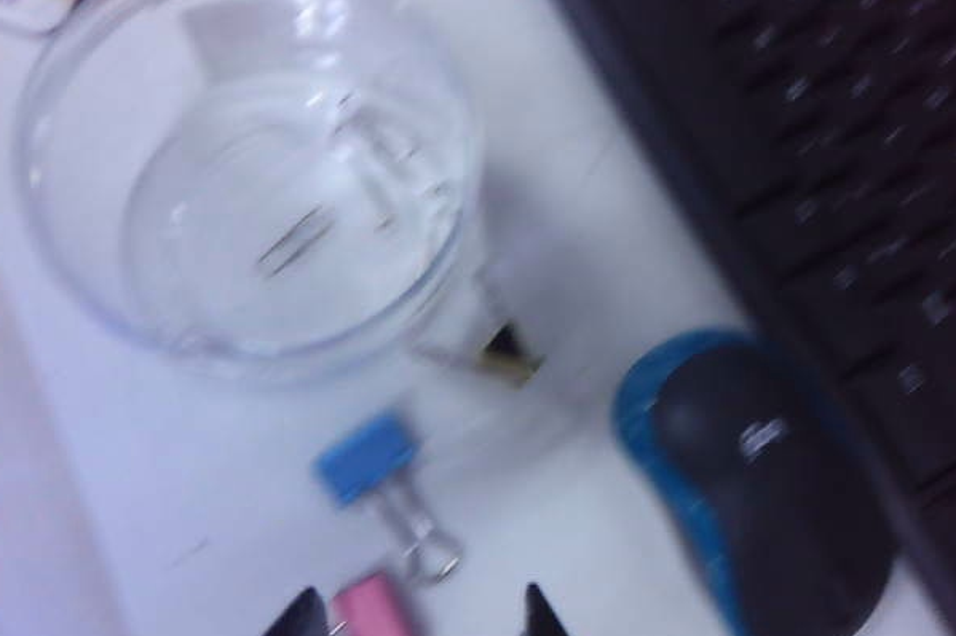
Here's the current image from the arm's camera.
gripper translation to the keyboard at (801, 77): right by 10.2 cm, up by 2.5 cm and forward by 17.6 cm
